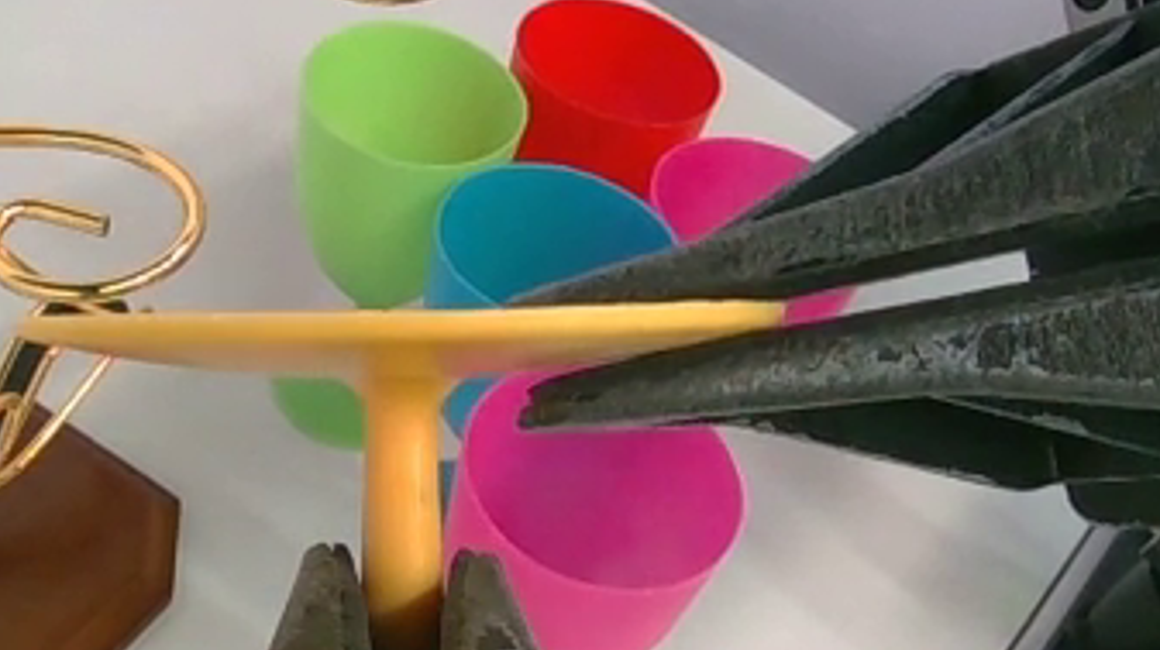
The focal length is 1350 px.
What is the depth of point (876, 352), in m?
0.122
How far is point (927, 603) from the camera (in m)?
0.588
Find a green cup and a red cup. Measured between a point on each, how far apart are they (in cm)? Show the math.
Green cup: at (411, 108), depth ≈ 52.4 cm
Red cup: at (617, 84), depth ≈ 55.5 cm
Offset in the image plane ≈ 8.7 cm
Depth offset = 55.5 - 52.4 = 3.1 cm
Straight-line distance = sqrt(offset in the image plane^2 + depth offset^2) = sqrt(8.7^2 + 3.1^2) = 9.2 cm
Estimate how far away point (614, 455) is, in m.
0.426
